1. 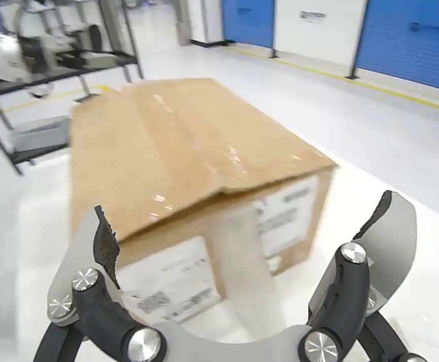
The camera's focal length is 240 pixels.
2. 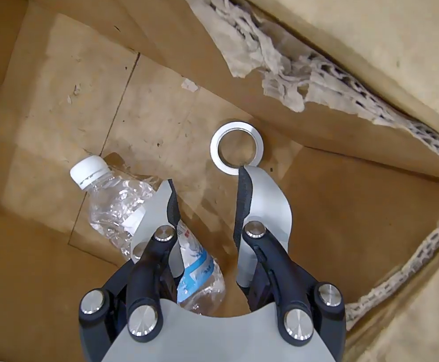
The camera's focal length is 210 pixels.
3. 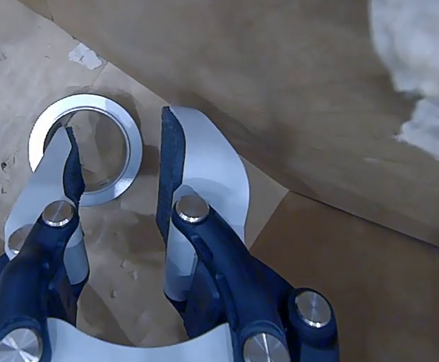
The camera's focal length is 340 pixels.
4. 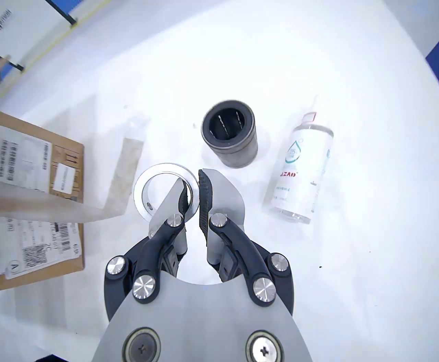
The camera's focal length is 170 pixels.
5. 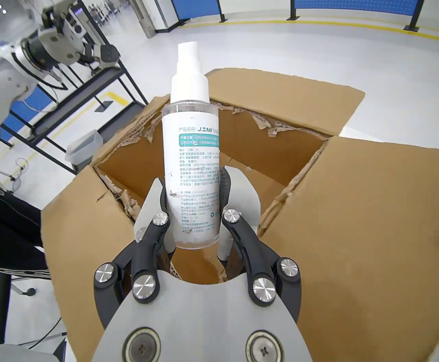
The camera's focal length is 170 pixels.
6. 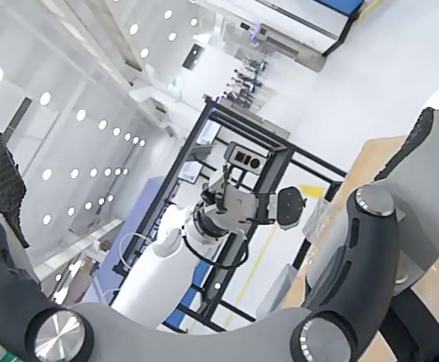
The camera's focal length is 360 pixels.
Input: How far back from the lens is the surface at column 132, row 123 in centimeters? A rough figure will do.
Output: 638 cm
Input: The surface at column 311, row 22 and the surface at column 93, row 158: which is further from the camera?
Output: the surface at column 93, row 158
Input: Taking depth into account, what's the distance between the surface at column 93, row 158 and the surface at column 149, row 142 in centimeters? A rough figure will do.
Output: 99 cm
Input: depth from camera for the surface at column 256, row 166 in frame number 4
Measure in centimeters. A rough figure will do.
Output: 21 cm
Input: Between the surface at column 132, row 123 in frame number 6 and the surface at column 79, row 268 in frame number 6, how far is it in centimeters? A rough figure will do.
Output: 244 cm
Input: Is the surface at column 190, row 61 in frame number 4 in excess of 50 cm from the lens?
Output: no
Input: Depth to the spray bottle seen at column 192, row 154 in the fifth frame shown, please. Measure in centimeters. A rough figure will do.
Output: 10 cm
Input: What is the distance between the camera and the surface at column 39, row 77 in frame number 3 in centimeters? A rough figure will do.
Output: 14 cm
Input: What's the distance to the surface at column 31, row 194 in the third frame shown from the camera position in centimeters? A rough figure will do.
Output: 9 cm
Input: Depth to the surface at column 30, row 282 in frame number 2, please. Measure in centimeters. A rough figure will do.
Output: 18 cm
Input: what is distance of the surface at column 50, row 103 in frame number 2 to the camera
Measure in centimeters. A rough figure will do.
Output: 21 cm
